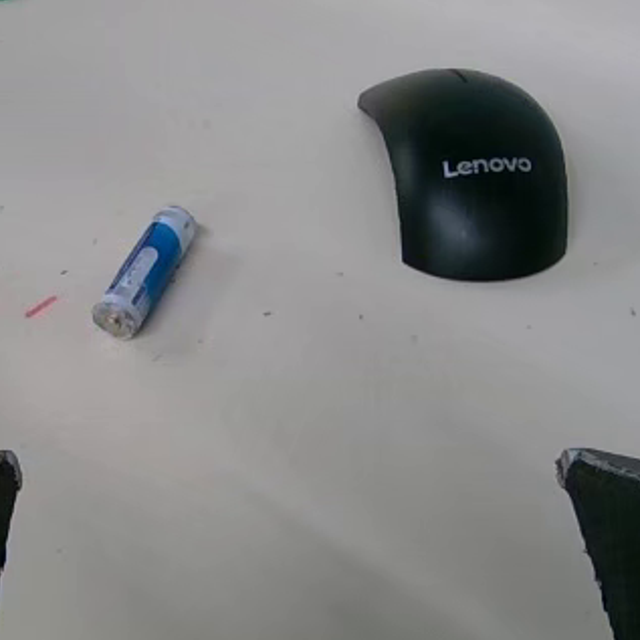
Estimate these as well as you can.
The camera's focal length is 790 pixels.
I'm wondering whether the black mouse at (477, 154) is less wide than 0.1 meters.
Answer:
yes
